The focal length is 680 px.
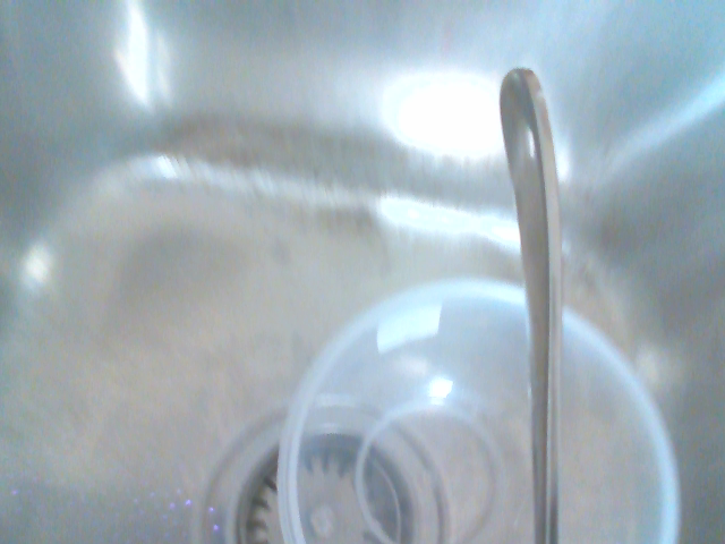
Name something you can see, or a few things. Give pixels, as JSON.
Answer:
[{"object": "toothed metal drain", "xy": [329, 517]}, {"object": "spoon", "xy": [544, 317]}]

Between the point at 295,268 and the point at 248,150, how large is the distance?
6.4 centimetres

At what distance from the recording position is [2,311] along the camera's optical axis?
287 millimetres

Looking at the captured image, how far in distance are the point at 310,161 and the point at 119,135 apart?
3.55 inches

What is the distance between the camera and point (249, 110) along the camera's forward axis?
0.334 meters

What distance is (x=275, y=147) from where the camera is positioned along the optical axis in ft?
1.115

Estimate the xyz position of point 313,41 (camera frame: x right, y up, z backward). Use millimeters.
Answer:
(-23, 101, -310)

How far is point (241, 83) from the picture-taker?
32.6 centimetres

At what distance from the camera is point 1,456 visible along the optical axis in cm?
27.5

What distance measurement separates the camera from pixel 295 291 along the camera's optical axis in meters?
0.323

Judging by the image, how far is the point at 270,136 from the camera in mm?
339

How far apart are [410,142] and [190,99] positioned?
108 millimetres

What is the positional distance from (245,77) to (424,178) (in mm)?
100

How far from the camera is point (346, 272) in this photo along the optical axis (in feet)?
1.087

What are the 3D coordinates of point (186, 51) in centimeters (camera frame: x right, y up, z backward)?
(-8.1, 9.8, -31.6)
